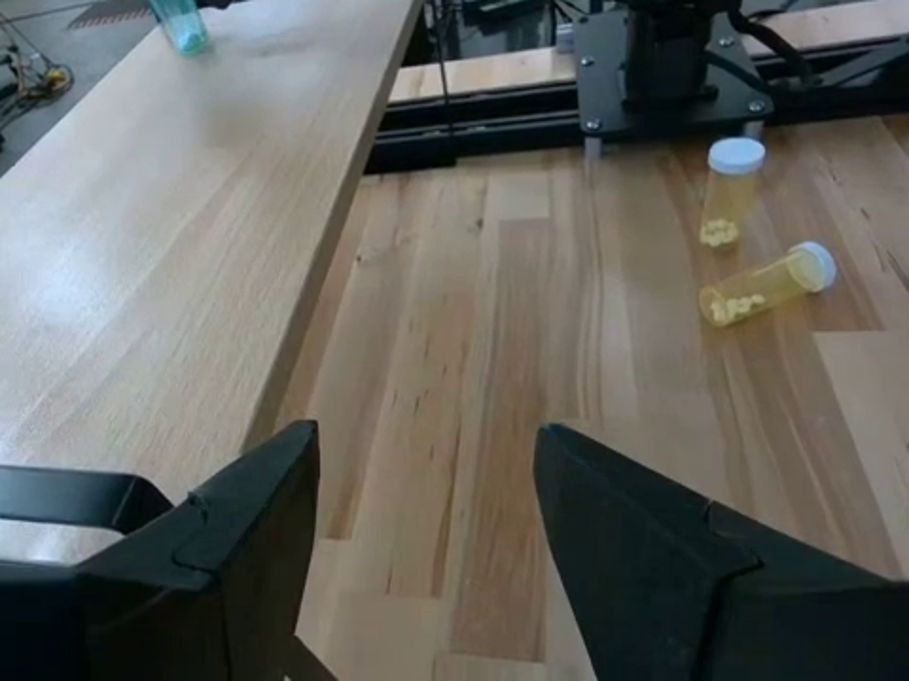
Seen from the camera, would moving rightward make the gripper's sideways miss of the white cap at <739, 152> worse?
A. yes
B. no
=> B
If objects in the photo were listed from top to bottom, which of the white cap at <739, 152> or the yellow bottle at <802, 273> would come earlier?
A. the yellow bottle
B. the white cap
=> B
Does dragging the yellow bottle at <802, 273> rightward take it away from the middle of the image?
A. yes
B. no
=> A
